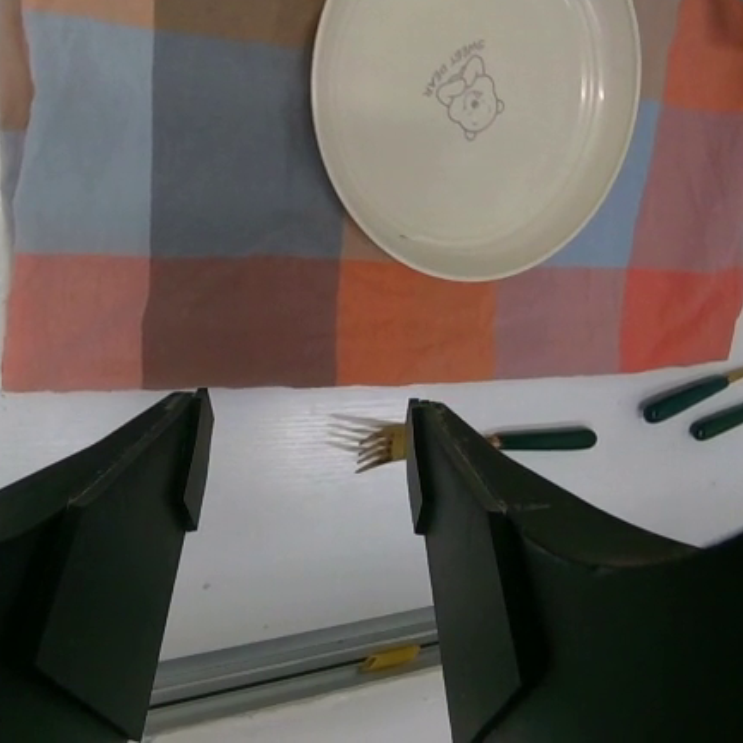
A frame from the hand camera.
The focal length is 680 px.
Prompt: From the camera, how far is the fork? A rough figure will do.
Response: Approximately 0.45 meters.

Prompt: How much space is there between your fingertips and the plate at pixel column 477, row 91? A rough figure will do.
Response: Approximately 0.28 meters.

Prompt: Camera view: the fork left or right of the gripper?
Response: Right.

